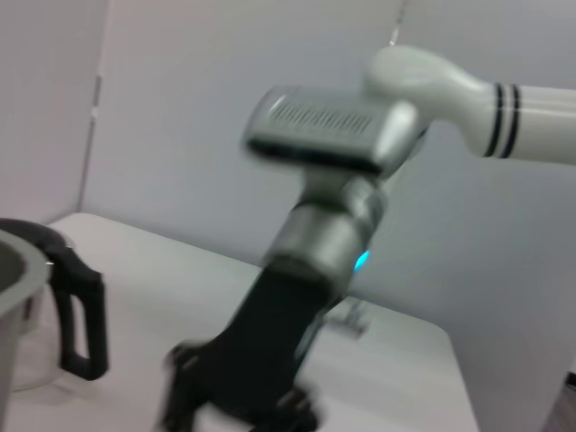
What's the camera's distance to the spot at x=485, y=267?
around 823 millimetres
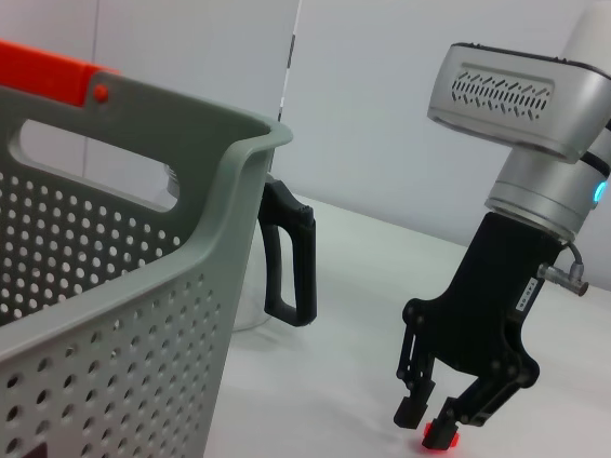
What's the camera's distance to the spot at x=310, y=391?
around 457 millimetres
